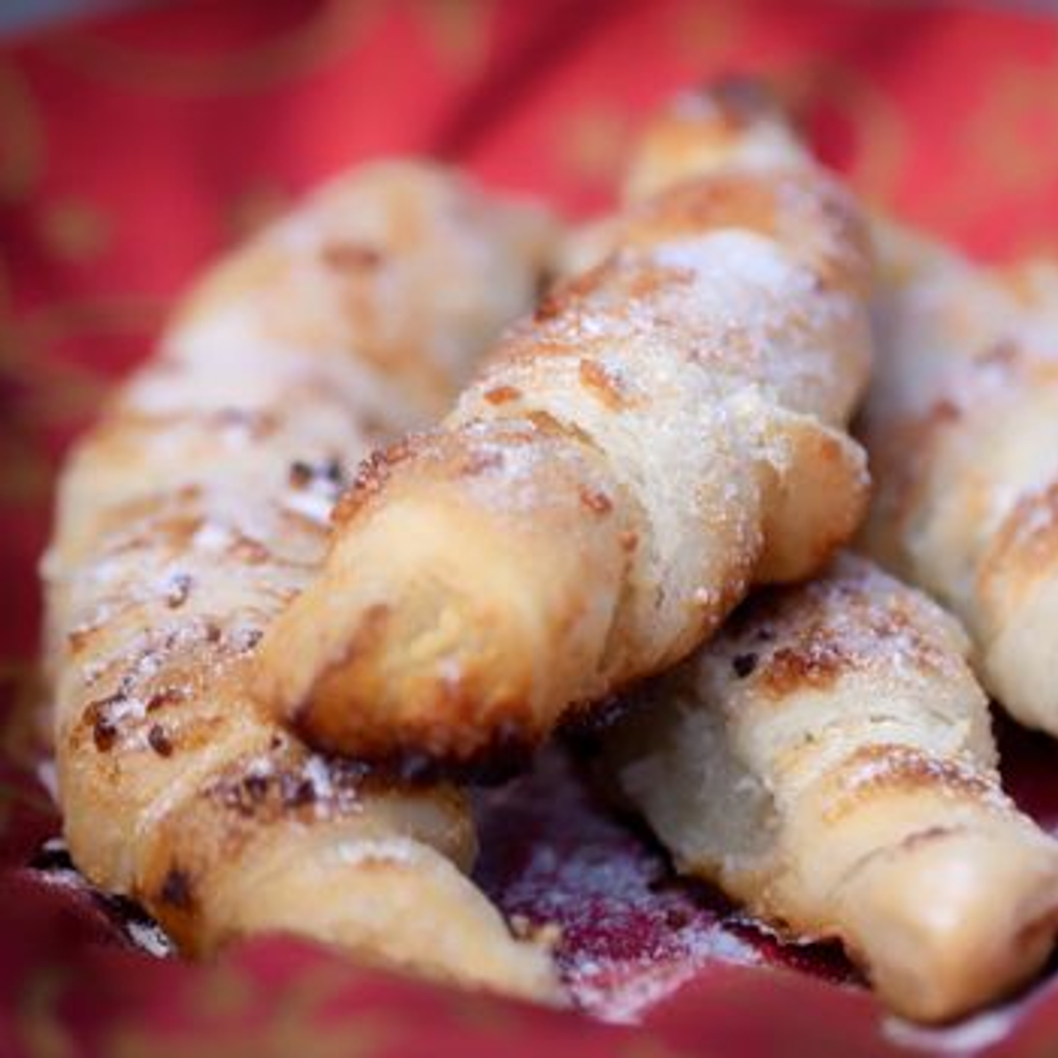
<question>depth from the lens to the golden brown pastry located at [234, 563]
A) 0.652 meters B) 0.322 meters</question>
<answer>B)</answer>
